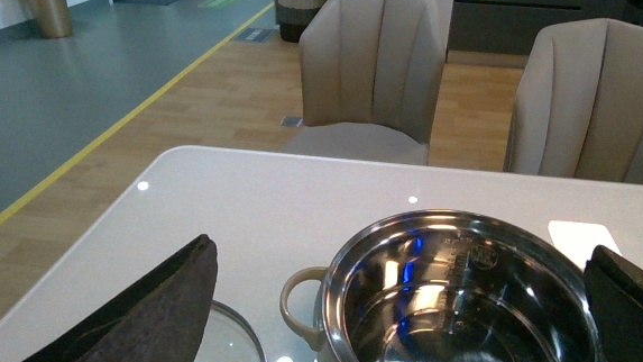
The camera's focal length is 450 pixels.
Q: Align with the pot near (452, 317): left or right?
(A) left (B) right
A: (B)
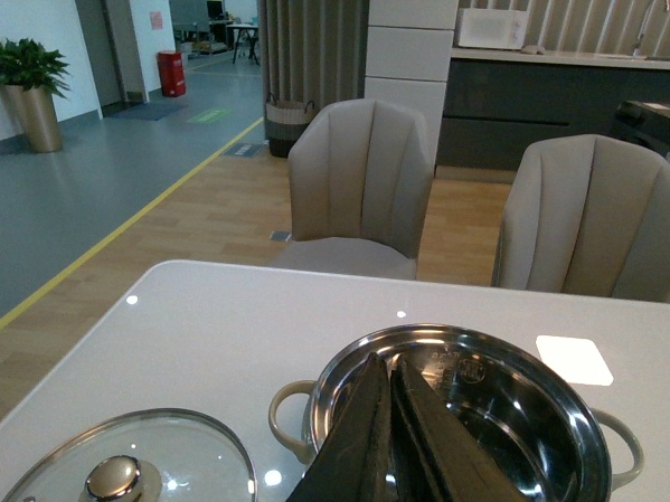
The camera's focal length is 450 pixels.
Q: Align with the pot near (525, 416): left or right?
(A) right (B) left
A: (A)
